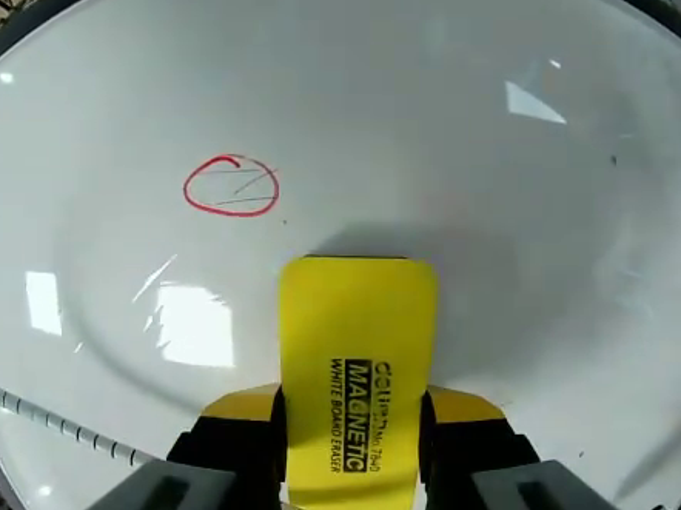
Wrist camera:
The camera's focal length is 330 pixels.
<question>Please tell me the depth of the whiteboard near column 546, row 167 as seen from the camera.</question>
<answer>12.2cm</answer>
<question>Please tell me the depth of the eraser near column 359, row 382 as seen from the camera.</question>
<answer>8.9cm</answer>
<question>Please tell me the depth of the surface at column 348, row 25 as seen from the camera.</question>
<answer>12.0cm</answer>
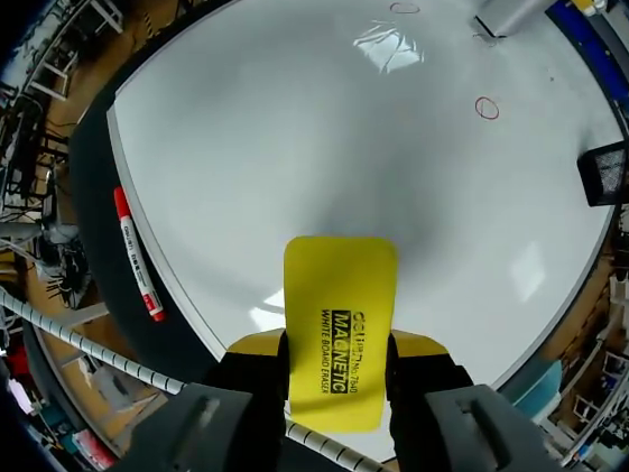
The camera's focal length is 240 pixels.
<question>Please tell me the depth of the yellow eraser near column 340, row 294 as seen from the camera.</question>
<answer>9.3cm</answer>
<question>Please tell me the depth of the surface at column 321, row 274 as seen from the camera.</question>
<answer>9.5cm</answer>
<question>Please tell me the depth of the surface at column 407, row 118 as seen from the camera.</question>
<answer>17.1cm</answer>
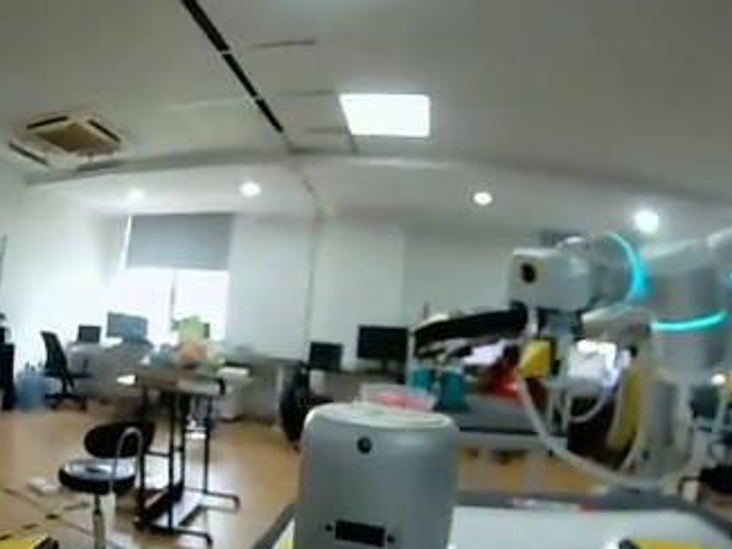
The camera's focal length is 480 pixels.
<question>Please tell me the depth of the surface at column 476, row 379 as seen from the camera.</question>
<answer>428.5cm</answer>
<question>Please tell me the depth of the surface at column 420, row 149 as seen from the camera.</question>
<answer>392.6cm</answer>
<question>Please tell me the depth of the surface at column 55, row 149 as seen from the camera.</question>
<answer>370.5cm</answer>
